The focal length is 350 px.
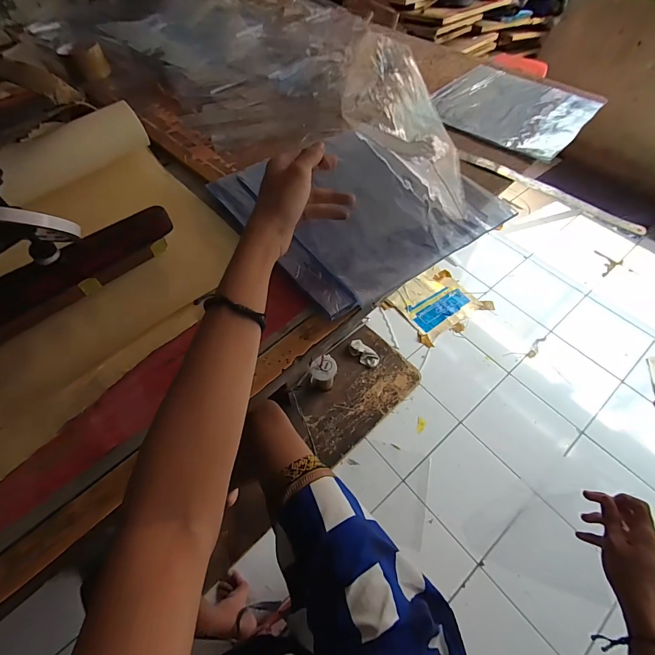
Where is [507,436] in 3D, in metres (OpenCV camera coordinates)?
(0.622, 0.376, 1.197)

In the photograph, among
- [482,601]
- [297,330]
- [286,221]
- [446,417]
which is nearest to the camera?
[286,221]

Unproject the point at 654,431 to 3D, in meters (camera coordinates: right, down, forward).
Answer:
(1.115, 0.355, 1.180)

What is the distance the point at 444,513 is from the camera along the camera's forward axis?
106.9 cm

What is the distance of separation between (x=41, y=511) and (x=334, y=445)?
0.935 metres

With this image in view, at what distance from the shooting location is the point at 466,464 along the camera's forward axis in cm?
112.7

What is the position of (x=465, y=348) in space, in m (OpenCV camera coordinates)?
(0.547, 0.083, 1.369)

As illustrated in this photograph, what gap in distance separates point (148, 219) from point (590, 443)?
1432mm

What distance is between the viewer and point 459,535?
103.5 centimetres

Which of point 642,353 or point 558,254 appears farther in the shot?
point 558,254

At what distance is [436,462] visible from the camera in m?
1.150

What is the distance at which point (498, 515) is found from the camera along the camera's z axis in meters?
1.045

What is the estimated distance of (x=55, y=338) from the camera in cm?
39.1

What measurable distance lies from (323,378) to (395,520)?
1.589 ft

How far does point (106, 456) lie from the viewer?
333 mm

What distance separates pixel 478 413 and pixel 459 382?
128 millimetres

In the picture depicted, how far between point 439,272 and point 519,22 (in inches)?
46.18

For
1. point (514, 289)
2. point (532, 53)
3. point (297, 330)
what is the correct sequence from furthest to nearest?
point (532, 53), point (514, 289), point (297, 330)

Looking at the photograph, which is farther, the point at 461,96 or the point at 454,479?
the point at 454,479

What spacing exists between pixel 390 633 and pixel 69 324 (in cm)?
52.0

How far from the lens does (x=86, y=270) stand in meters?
0.394

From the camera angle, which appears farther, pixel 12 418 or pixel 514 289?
pixel 514 289

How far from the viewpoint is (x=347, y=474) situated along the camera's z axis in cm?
112.3
